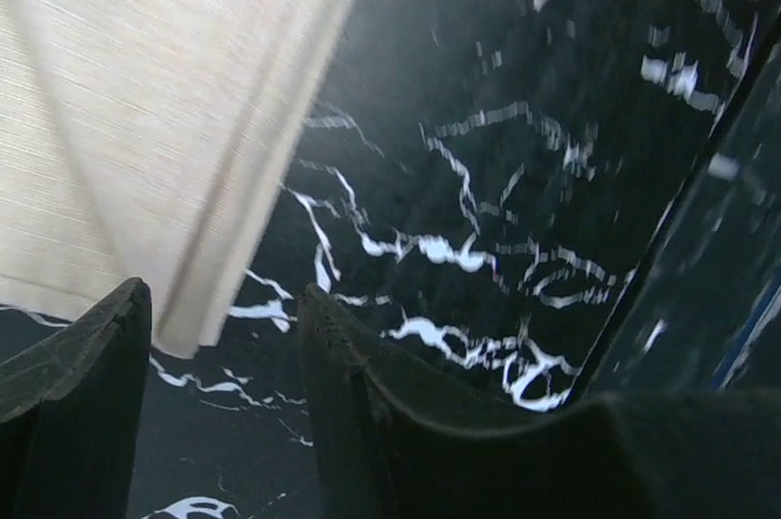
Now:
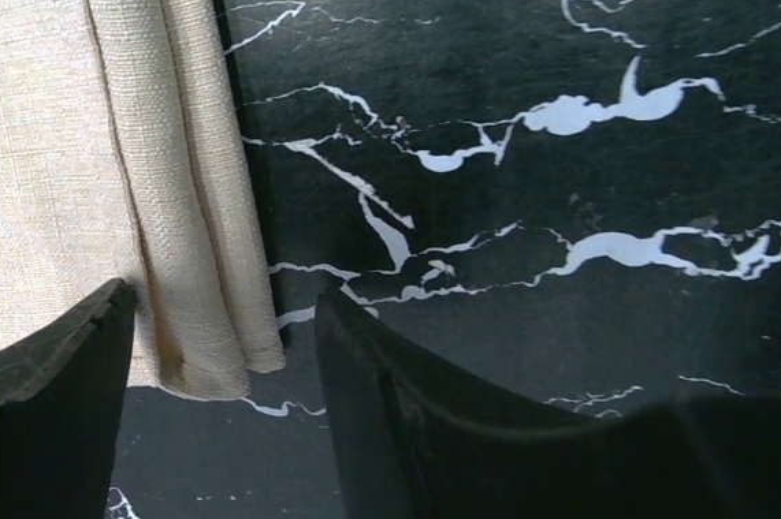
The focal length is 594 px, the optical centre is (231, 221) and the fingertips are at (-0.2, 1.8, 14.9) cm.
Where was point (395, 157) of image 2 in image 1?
[350, 232]
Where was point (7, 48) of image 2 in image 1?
[171, 31]
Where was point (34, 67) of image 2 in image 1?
[184, 56]
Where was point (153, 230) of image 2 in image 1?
[220, 214]
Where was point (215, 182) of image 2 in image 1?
[257, 197]
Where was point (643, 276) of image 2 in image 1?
[428, 351]
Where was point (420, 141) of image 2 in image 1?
[367, 229]
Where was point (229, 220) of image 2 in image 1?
[250, 226]
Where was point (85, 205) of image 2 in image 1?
[162, 171]
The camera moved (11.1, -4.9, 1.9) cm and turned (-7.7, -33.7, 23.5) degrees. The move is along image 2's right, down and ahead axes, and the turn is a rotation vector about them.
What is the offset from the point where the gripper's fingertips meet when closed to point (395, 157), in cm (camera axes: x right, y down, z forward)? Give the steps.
Match in image 1: (350, 232)
Lens distortion: small
With the camera's turn undone = (350, 232) rotated by (7.7, 33.7, -23.5) degrees = (789, -20)
Shift in x = 789 − 395 = 394 px
Pixels from centre = 789 − 231 = 558 px
Depth = (focal length × move right − pixels from centre × move ahead) / shift = (594 × 11.1 − 558 × 1.9) / 394 = (6593.4 − 1060.2) / 394 = 5533.2 / 394 = 14.0 cm
Right of the camera = (x − centre x) × depth / focal length = (395 − 231) × 14.0 / 594 = 3.9 cm
Down from the camera = (y − centre y) × depth / focal length = (157 − 221) × 14.0 / 594 = -1.5 cm
From the fingertips = (right, down, depth) − fingertips = (3.9, -1.5, 14.0) − (-0.2, 1.8, 14.9) = (4.1, -3.3, -0.9) cm
Between the fingers? no
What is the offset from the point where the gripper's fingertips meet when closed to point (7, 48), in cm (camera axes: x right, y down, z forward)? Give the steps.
Match in image 1: (171, 31)
Lens distortion: small
With the camera's turn undone = (171, 31) rotated by (7.7, 33.7, -23.5) degrees = (435, -113)
Shift in x = 435 − 7 = 428 px
Pixels from centre = 435 − 231 = 204 px
Depth = (focal length × move right − pixels from centre × move ahead) / shift = (594 × 11.1 − 204 × 1.9) / 428 = (6593.4 − 387.6) / 428 = 6205.8 / 428 = 14.5 cm
Right of the camera = (x − centre x) × depth / focal length = (7 − 231) × 14.5 / 594 = -5.5 cm
Down from the camera = (y − centre y) × depth / focal length = (48 − 221) × 14.5 / 594 = -4.2 cm
From the fingertips = (right, down, depth) − fingertips = (-5.5, -4.2, 14.5) − (-0.2, 1.8, 14.9) = (-5.3, -6.0, -0.4) cm
Between the fingers? no
